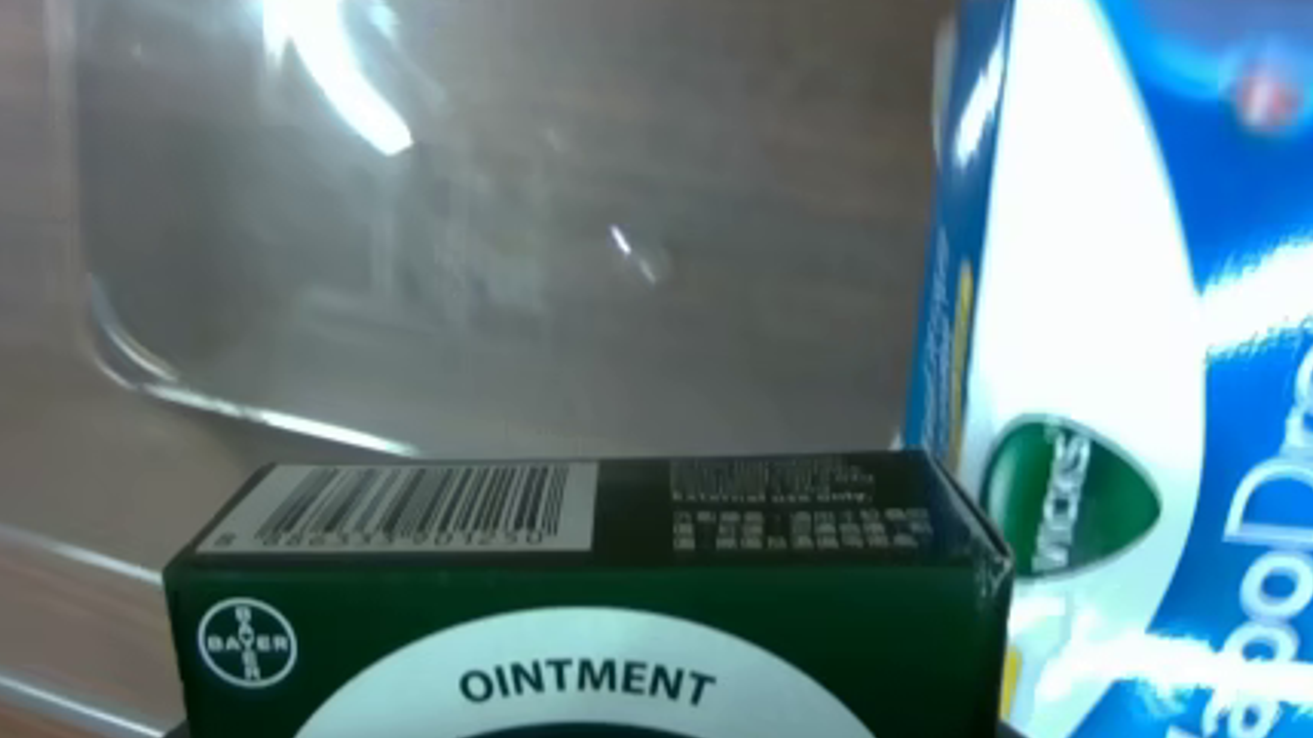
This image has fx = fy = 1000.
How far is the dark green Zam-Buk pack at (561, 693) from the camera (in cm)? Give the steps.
True span: about 6.1 cm
Endpoints: (188, 693), (996, 693)
Span in pixels = 996 - 188 = 808 px
Depth = focal length * true span / span in pixels = 1000 * 6.1 / 808 = 7.5 cm
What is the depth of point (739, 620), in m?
0.072
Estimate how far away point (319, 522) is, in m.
0.080
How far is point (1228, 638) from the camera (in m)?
0.112
